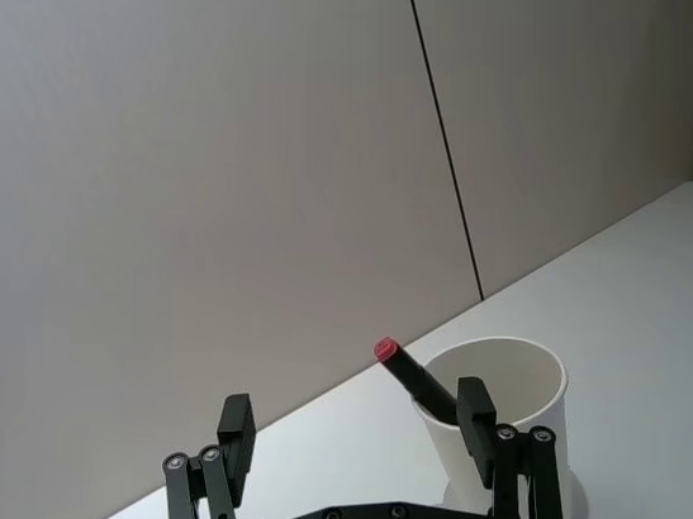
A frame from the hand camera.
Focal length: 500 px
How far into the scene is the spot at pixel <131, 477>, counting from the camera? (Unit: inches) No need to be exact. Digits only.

18

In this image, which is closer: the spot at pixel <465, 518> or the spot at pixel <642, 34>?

spot at pixel <465, 518>

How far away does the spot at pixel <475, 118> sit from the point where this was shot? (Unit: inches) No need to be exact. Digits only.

22

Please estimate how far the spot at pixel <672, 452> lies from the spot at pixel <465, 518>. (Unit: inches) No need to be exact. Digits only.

12

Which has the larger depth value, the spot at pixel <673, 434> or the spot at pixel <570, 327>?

spot at pixel <570, 327>

